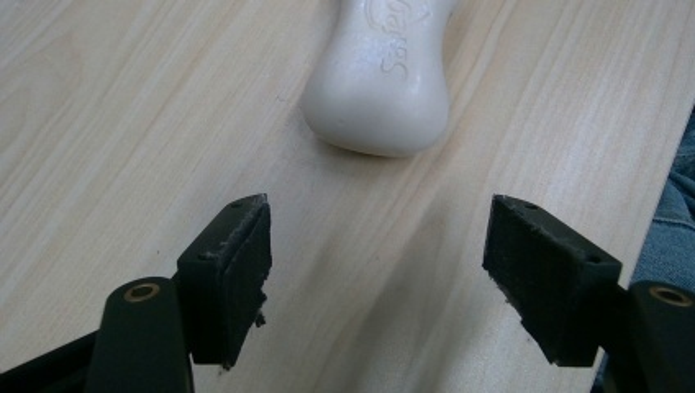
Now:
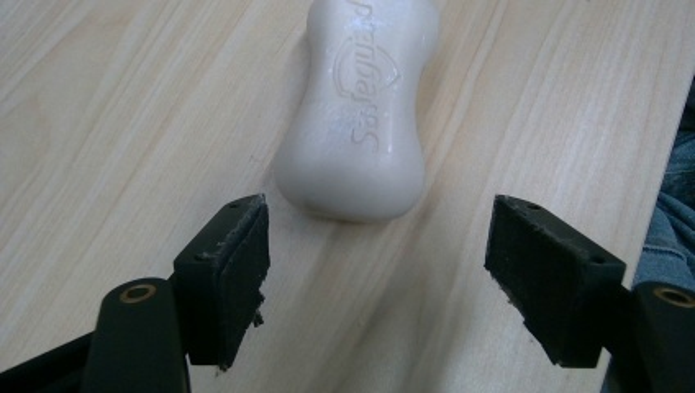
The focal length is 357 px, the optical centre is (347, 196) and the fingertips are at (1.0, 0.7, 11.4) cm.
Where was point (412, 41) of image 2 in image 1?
out of view
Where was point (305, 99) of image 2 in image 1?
[336, 33]
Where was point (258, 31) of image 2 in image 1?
out of view
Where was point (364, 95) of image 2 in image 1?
[395, 28]
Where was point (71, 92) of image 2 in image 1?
[104, 31]
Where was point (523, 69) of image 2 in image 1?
[548, 25]
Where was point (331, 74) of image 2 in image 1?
[363, 8]
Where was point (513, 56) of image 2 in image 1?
[538, 12]
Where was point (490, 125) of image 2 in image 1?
[513, 76]
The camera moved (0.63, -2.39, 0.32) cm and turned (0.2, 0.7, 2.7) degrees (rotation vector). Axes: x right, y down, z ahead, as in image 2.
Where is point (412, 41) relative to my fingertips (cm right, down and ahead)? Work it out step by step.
Match in image 1: out of view, so can't triangulate
Depth by eye ≈ 12.6 cm
Right of the camera = (x - centre x) · depth / focal length = (412 - 347) · 12.6 / 357 = 2.3 cm
Down from the camera = (y - centre y) · depth / focal length = (41 - 196) · 12.6 / 357 = -5.5 cm
Offset = (right, down, depth) - fingertips = (2.3, -5.5, 12.6) - (1.0, 0.7, 11.4) = (1.3, -6.2, 1.2) cm
Would closing now pinch that exact spot? no
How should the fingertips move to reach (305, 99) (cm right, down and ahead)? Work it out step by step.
Match in image 1: (336, 33)
Lens distortion: small
With the camera's turn undone = (336, 33) rotated by (-0.2, -0.7, -2.7) degrees = (324, 35)
Shift in y = 35 - 99 = -64 px
Pixels from centre = 35 - 196 = -161 px
Depth = (focal length · move down - pixels from centre · move ahead) / shift = (357 · (-2.39) - (-161) · 0.32) / (-64) = (-853.23 - (-51.52)) / (-64) = -801.71 / (-64) = 12.5 cm
Right of the camera = (x - centre x) · depth / focal length = (305 - 347) · 12.5 / 357 = -1.5 cm
Down from the camera = (y - centre y) · depth / focal length = (99 - 196) · 12.5 / 357 = -3.4 cm
Offset = (right, down, depth) - fingertips = (-1.5, -3.4, 12.5) - (1.0, 0.7, 11.4) = (-2.5, -4.1, 1.1) cm
Would closing now pinch that exact spot? no
